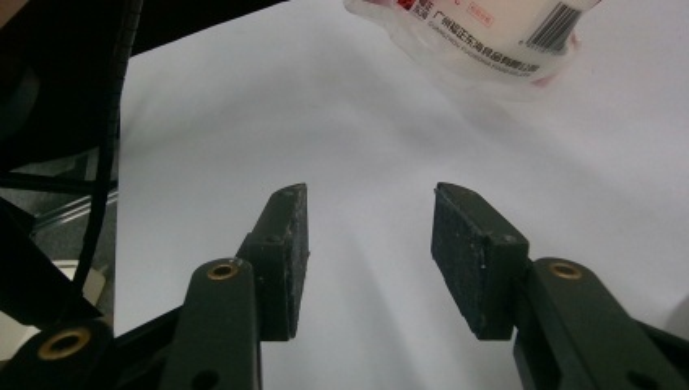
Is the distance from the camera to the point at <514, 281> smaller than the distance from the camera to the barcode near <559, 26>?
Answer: yes
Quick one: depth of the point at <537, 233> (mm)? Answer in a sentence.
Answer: The z-distance from the camera to the point at <537, 233> is 182mm.
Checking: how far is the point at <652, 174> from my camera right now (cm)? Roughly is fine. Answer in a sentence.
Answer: The range from the camera to the point at <652, 174> is 19cm.
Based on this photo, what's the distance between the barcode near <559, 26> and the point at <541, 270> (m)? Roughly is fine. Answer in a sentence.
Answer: The actual distance between the barcode near <559, 26> and the point at <541, 270> is close to 0.15m.
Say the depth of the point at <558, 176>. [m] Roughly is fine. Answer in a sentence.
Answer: The distance from the camera to the point at <558, 176> is 0.20m.
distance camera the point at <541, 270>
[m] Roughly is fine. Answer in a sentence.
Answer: The point at <541, 270> is at a depth of 0.07m.
